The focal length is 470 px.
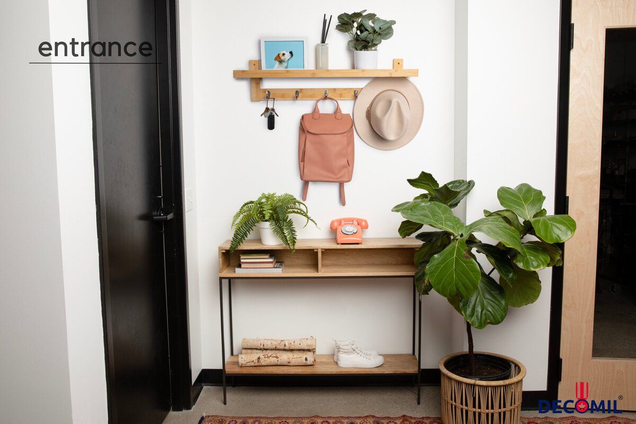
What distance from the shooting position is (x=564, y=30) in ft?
8.00

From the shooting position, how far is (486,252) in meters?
2.18

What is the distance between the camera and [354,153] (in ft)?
9.05

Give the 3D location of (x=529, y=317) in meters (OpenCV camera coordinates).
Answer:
(1.15, 0.57, 2.56)

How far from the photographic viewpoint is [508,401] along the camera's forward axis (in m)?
2.20

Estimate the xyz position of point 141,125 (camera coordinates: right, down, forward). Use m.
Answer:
(-0.83, -0.40, 2.20)

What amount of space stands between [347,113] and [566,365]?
1.86m

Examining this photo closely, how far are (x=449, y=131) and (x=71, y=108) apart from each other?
79.3 inches

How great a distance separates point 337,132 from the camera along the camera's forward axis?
2693mm

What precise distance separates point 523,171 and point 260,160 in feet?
4.82

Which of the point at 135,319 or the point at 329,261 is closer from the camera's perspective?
the point at 135,319

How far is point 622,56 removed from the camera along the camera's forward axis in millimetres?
2424

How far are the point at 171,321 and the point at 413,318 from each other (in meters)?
1.37

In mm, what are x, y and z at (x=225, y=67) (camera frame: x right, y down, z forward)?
(-539, -841, 2732)

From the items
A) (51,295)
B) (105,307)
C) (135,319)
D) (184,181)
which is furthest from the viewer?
(184,181)

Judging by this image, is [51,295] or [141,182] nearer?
[51,295]

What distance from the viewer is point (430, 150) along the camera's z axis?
9.07 feet

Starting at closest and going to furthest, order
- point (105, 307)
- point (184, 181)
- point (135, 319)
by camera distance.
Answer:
point (105, 307) < point (135, 319) < point (184, 181)

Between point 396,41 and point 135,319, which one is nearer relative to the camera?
point 135,319

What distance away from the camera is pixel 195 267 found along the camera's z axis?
2766 millimetres

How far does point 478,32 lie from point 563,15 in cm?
43

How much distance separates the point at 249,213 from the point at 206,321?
2.65 ft

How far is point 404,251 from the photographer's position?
2754mm
